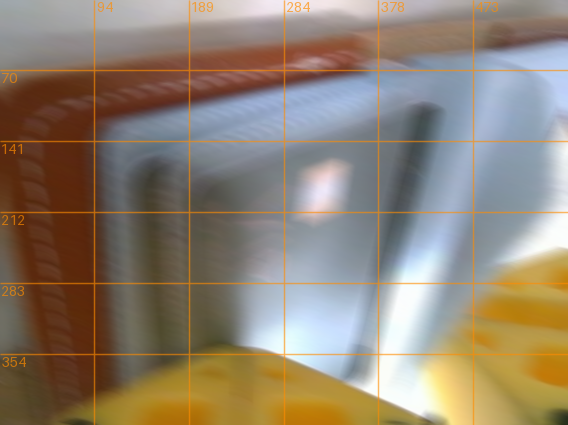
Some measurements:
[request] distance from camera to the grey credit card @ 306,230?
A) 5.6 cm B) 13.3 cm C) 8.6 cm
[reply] C)
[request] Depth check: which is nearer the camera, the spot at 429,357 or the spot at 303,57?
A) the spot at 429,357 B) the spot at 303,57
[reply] B)
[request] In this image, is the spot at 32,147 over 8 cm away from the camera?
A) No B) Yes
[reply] A)
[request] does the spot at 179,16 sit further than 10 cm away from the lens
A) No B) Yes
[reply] A)
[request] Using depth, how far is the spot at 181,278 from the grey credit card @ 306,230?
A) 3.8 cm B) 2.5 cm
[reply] B)
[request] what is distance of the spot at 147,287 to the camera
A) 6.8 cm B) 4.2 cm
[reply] A)
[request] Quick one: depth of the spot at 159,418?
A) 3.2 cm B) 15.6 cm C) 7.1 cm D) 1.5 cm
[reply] C)
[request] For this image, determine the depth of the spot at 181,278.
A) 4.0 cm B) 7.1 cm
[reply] B)
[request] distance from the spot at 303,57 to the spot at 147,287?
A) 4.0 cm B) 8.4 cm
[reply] A)
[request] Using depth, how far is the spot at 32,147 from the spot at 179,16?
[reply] 2.4 cm
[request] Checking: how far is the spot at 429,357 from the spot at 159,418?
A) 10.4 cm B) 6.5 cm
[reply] B)
